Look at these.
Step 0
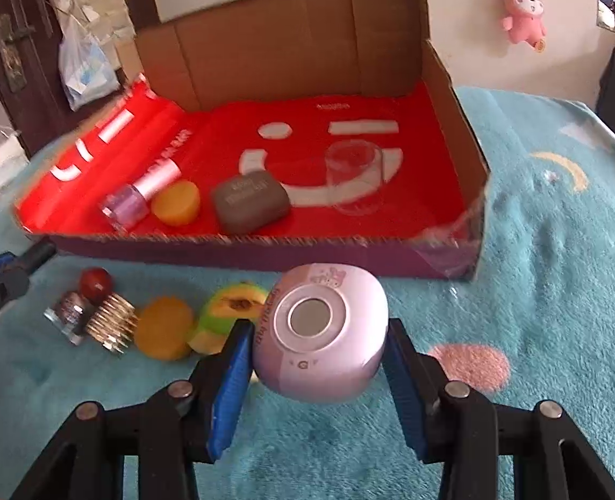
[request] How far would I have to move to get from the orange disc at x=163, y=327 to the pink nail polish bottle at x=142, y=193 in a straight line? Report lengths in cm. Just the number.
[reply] 14.1
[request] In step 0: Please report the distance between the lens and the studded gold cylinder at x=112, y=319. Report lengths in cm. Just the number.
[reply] 16.0
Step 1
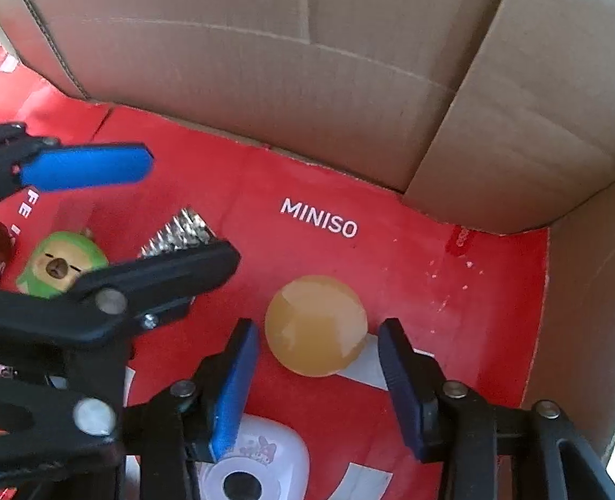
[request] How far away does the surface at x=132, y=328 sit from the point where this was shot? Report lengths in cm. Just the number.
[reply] 6.6
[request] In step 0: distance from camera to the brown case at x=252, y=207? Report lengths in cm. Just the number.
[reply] 20.7
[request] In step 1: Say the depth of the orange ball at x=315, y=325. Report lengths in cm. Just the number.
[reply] 11.3
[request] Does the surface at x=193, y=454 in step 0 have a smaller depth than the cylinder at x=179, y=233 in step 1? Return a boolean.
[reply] True
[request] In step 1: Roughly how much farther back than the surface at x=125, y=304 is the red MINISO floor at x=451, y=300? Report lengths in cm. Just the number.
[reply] 6.9
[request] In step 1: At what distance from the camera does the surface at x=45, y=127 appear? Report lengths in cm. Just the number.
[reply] 16.0
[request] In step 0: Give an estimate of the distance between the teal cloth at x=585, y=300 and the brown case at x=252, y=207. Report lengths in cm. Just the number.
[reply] 21.4
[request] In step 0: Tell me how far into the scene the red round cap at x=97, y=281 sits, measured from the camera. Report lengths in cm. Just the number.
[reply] 18.7
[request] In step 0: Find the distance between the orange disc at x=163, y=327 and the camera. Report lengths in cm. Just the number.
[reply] 15.8
